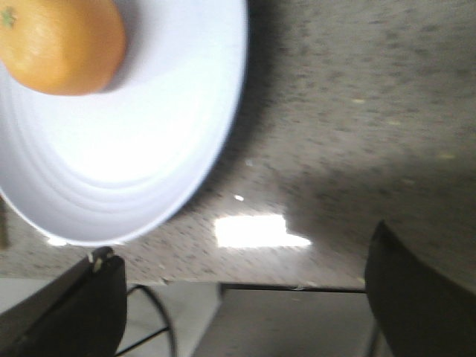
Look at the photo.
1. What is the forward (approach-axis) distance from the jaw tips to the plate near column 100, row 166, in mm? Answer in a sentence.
Moving straight along its axis, the tool tip reaches the level of the plate near column 100, row 166 after 133 mm.
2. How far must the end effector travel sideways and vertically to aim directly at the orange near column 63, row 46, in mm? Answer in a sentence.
The lateral and vertical move bringing the gripper in line with the orange near column 63, row 46 is 92 mm to the left and 64 mm up.
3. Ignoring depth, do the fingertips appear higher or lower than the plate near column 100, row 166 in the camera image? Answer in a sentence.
The fingertips are lower in the camera image.
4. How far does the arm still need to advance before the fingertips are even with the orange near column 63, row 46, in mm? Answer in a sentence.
Only counting the approach direction, the orange near column 63, row 46 is forward of the fingertip plane by 101 mm.
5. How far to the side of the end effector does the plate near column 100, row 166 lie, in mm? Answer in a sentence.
I need to move sideways to line up with the plate near column 100, row 166, and the move is 95 mm to the left.
